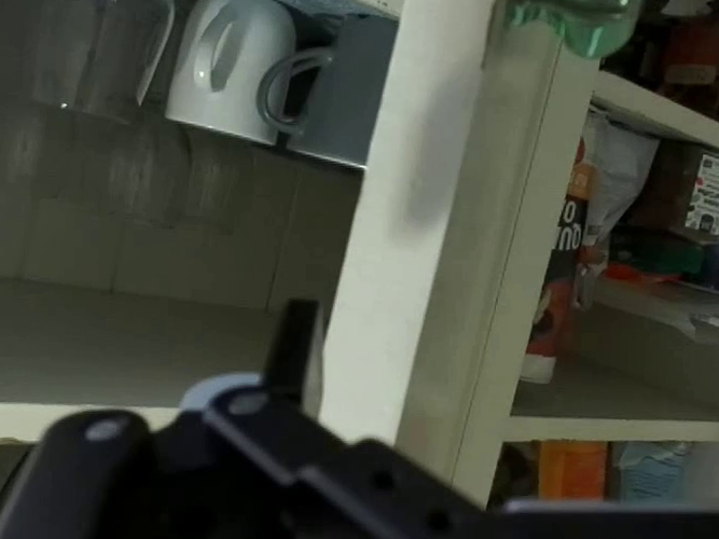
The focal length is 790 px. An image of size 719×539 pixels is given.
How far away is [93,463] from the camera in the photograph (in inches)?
4.02

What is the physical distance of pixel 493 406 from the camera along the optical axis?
601 mm

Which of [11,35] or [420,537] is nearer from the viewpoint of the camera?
[420,537]

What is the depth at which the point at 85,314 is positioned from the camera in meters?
0.653

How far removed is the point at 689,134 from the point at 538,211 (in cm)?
22.5

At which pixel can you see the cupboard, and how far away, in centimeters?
[31, 330], 57.1 centimeters

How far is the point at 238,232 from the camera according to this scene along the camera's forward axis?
80.4 cm

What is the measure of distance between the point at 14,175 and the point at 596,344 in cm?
61.6

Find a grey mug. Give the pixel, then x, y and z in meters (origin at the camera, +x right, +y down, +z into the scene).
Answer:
(344,94), at (-0.010, -0.118, 0.527)

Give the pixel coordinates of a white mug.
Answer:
(231, 59)

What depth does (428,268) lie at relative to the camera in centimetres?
18.2

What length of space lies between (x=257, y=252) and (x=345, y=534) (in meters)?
0.740

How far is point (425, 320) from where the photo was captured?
0.604 feet

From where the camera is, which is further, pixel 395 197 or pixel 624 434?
pixel 624 434

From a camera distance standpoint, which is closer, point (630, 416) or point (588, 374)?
point (630, 416)

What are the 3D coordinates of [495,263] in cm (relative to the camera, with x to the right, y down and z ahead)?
(9.7, -0.4, 56.1)

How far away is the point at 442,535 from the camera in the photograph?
84 mm

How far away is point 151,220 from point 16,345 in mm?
229

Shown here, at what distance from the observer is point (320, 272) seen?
34.06 inches

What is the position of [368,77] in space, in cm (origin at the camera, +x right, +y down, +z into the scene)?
(0.6, -12.8, 52.3)
